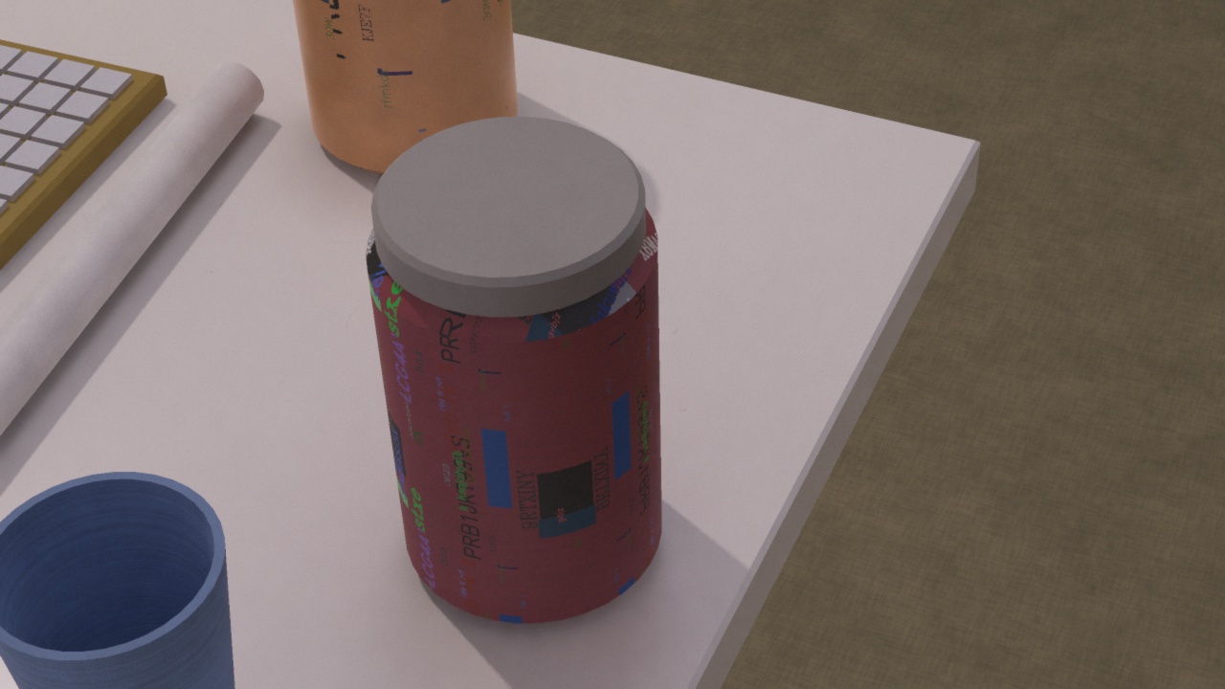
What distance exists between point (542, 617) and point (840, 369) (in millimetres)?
166

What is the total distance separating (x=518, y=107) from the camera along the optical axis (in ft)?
2.894

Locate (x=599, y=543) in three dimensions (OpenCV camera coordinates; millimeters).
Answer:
(-4, 63, 641)

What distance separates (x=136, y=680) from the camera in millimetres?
545

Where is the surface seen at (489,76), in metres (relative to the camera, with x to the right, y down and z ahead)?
(-0.051, -0.111, 0.828)

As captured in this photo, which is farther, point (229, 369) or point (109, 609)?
point (229, 369)

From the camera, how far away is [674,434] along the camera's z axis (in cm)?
72.8

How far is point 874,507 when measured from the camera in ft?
5.258

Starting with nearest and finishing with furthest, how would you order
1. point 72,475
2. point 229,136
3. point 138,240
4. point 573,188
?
point 573,188, point 72,475, point 138,240, point 229,136

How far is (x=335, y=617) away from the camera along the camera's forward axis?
26.32 inches

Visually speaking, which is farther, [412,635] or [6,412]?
[6,412]

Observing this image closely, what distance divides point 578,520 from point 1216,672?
97.5cm

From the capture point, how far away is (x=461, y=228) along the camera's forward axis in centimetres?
58.1

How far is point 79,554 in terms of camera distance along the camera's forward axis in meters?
0.594

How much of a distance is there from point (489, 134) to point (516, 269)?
2.58 inches

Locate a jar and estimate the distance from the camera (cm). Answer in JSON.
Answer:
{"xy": [521, 365], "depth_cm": 58.0}

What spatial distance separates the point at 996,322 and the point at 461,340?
4.093ft

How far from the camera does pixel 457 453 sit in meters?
0.609
